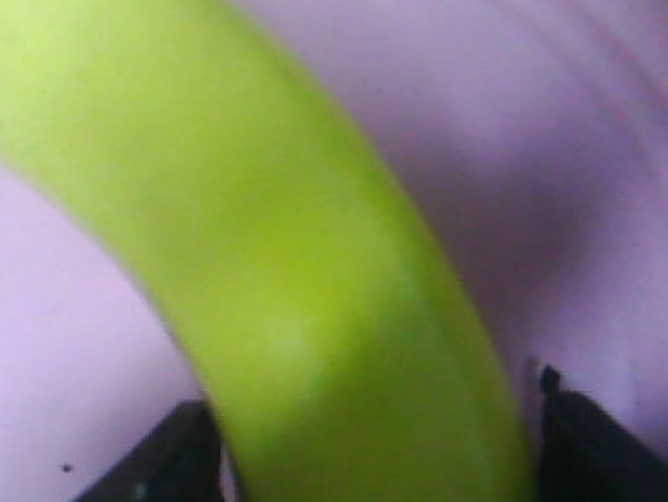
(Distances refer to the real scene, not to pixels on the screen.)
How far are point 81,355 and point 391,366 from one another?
0.07m

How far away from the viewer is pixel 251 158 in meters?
0.10

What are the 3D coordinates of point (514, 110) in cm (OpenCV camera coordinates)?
(2.8, -2.2, 13.5)

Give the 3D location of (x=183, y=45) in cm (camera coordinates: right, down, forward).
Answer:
(-1.7, -2.4, 10.2)

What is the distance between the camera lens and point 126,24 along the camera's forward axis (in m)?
0.10

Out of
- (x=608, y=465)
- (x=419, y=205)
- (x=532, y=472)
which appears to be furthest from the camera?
(x=419, y=205)

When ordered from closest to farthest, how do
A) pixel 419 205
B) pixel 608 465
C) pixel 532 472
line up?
pixel 608 465, pixel 532 472, pixel 419 205

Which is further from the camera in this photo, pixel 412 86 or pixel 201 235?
pixel 412 86

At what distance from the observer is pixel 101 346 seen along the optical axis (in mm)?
146

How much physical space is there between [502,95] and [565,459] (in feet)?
0.20

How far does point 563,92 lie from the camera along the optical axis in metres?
0.13

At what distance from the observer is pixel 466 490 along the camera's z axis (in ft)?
0.33

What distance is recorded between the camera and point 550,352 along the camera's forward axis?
13.0 cm

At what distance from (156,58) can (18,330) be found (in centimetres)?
6.7

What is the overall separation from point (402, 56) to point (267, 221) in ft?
0.17

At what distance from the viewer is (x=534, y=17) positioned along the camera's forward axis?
13.4cm

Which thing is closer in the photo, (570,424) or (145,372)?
(570,424)

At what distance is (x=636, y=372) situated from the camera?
0.13 metres

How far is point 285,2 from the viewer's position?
147mm

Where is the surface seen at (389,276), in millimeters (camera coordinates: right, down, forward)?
(6, 3, 101)

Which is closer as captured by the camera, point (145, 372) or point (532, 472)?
point (532, 472)
